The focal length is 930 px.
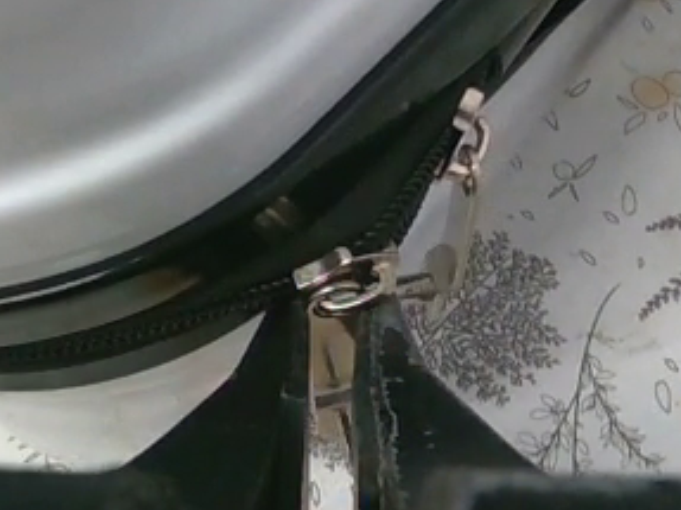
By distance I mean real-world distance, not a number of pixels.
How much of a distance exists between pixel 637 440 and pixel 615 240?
0.058 meters

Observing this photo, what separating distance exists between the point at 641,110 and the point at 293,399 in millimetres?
223

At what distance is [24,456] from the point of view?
0.819 ft

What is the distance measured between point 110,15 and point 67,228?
1.13 inches

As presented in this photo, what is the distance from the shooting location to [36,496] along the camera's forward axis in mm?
35

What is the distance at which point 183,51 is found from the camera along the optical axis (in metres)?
0.106

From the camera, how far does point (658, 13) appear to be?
0.306 metres

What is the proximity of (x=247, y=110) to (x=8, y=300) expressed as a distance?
0.039m

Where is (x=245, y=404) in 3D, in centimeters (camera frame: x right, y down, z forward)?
(-1.0, 1.5, 9.8)

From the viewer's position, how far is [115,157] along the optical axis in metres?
0.111

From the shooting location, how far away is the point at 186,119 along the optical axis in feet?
0.365

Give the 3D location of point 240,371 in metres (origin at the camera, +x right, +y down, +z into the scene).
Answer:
(-0.012, 0.013, 0.108)

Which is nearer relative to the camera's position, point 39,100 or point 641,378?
point 39,100

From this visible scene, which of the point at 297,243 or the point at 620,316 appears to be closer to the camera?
the point at 297,243

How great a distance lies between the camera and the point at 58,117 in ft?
0.348

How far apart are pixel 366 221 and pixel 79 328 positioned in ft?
0.137

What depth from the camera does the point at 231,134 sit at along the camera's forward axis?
0.115 metres

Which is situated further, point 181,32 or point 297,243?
point 297,243

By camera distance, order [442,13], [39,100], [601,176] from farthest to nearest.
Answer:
1. [601,176]
2. [442,13]
3. [39,100]

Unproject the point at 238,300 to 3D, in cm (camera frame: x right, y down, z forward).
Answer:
(-1.4, 0.6, 12.9)

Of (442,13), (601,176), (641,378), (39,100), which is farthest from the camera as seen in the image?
(601,176)

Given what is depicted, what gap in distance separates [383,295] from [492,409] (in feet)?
0.402

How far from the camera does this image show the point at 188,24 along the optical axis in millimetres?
105
